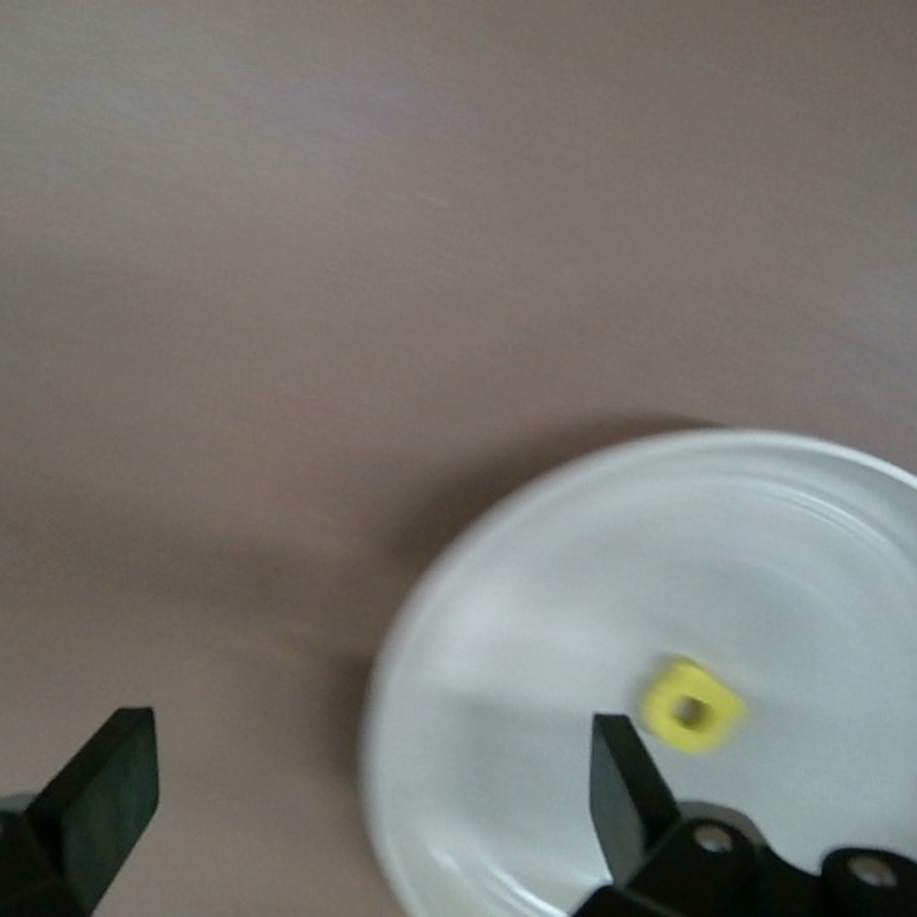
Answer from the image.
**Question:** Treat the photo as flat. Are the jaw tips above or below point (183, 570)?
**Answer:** below

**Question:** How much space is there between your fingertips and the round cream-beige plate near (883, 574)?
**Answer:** 15.4 cm

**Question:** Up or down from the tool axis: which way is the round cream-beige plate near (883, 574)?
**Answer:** up

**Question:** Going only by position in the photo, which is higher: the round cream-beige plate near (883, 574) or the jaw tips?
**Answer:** the round cream-beige plate near (883, 574)

